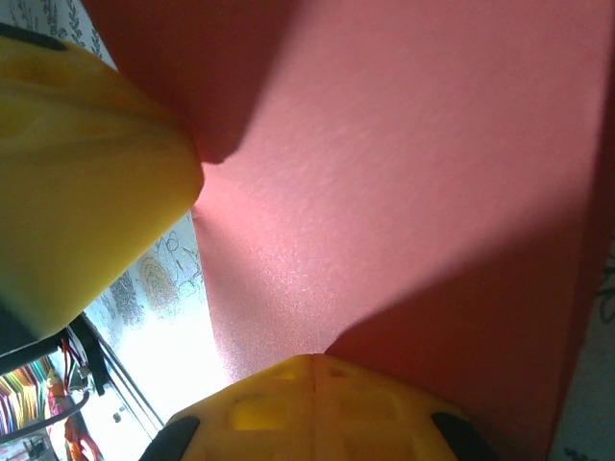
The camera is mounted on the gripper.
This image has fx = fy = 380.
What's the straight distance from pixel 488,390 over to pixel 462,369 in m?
0.005 m
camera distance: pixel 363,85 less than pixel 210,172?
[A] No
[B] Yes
[B] Yes
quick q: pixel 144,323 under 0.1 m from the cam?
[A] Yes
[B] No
[B] No
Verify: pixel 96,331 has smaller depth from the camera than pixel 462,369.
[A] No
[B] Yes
[A] No
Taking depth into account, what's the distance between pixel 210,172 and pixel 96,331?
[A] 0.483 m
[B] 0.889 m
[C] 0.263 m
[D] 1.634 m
[C] 0.263 m
